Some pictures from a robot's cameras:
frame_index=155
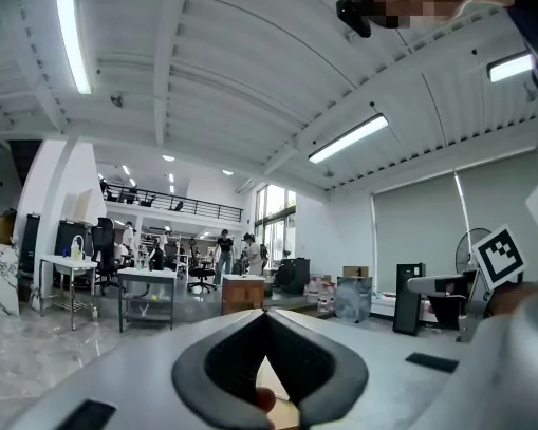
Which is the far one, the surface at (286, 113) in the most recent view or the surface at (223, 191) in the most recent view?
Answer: The surface at (223, 191) in the most recent view
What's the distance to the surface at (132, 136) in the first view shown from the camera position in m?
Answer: Roughly 2.0 metres
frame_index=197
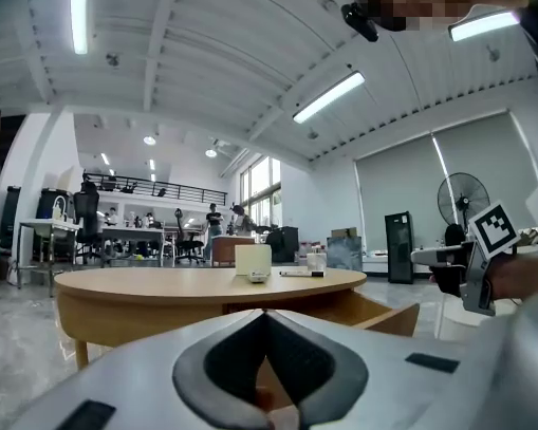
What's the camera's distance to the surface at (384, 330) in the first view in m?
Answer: Roughly 1.8 metres
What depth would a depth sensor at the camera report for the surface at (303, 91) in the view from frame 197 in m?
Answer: Roughly 2.1 metres
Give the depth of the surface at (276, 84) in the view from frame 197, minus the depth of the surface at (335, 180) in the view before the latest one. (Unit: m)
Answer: -1.6 metres
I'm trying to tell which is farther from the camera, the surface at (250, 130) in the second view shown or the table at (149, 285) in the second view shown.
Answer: The surface at (250, 130) in the second view shown
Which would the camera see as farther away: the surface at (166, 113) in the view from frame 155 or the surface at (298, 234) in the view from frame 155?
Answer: The surface at (298, 234) in the view from frame 155
